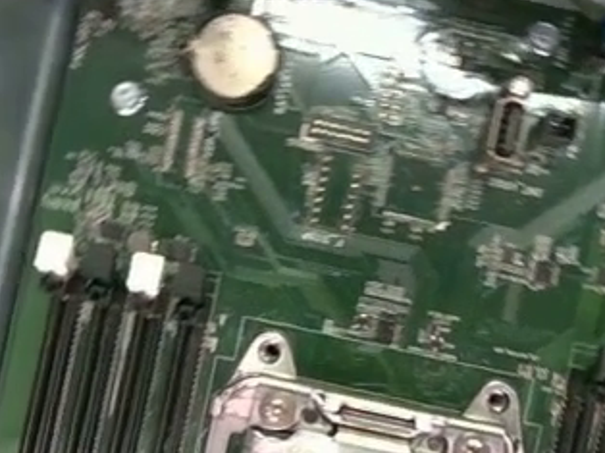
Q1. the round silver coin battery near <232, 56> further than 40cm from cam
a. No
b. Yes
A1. a.

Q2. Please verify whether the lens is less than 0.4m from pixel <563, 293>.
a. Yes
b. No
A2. a.

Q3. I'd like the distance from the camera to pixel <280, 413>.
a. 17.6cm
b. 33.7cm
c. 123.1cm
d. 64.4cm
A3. a.

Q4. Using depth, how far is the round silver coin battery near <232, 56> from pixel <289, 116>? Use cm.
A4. 1.9cm

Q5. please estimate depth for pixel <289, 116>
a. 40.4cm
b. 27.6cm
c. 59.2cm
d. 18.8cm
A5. d.

